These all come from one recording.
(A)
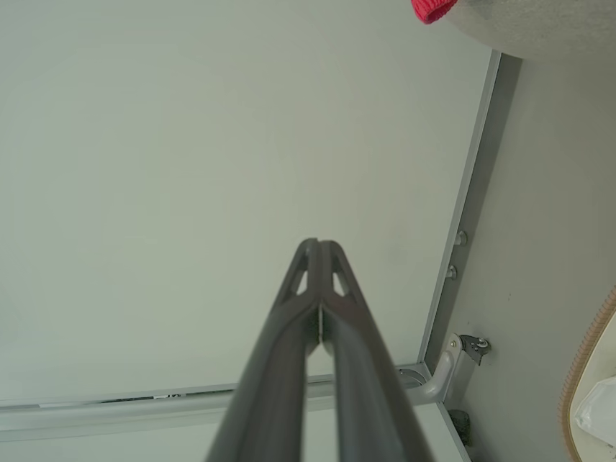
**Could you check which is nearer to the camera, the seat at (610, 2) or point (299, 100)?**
seat at (610, 2)

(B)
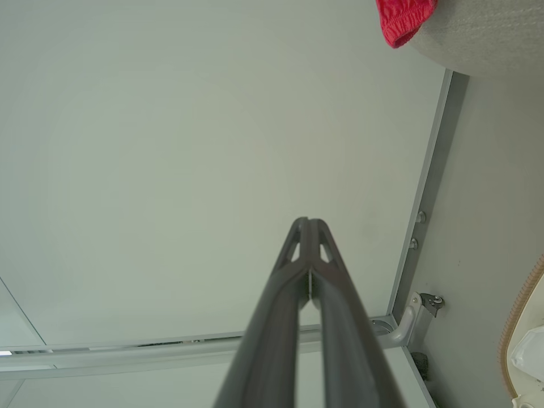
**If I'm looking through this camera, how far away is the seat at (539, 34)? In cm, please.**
14.9

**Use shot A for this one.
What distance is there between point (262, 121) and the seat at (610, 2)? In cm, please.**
51.9

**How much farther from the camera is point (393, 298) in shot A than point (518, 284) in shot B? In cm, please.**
37.1

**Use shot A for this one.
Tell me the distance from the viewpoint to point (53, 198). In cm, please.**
62.1

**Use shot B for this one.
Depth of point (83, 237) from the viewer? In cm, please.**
71.6

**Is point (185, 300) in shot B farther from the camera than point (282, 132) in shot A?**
yep

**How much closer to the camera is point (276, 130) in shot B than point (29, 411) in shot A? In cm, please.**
15.9

